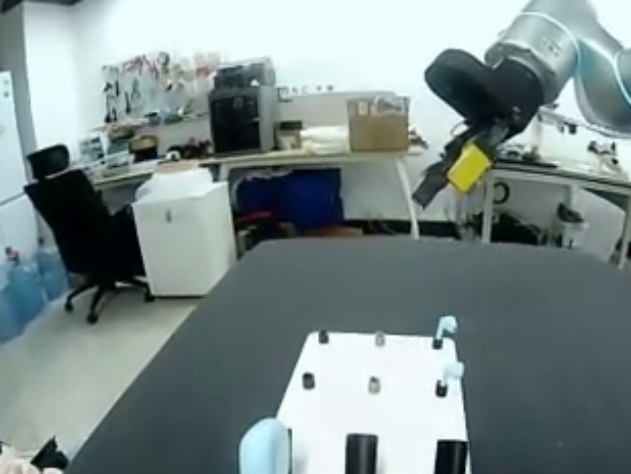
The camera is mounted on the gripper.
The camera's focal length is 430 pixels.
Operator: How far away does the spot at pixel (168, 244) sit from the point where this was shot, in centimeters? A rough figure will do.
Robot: 236 centimeters
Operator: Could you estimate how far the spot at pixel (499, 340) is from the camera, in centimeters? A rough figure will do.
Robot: 45 centimeters
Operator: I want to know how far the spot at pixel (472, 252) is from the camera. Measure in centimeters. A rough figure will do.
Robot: 73 centimeters
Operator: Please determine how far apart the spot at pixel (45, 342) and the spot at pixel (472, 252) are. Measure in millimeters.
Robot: 2448 millimeters
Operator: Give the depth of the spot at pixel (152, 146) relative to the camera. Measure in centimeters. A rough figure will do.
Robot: 334 centimeters
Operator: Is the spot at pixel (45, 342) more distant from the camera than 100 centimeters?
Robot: yes
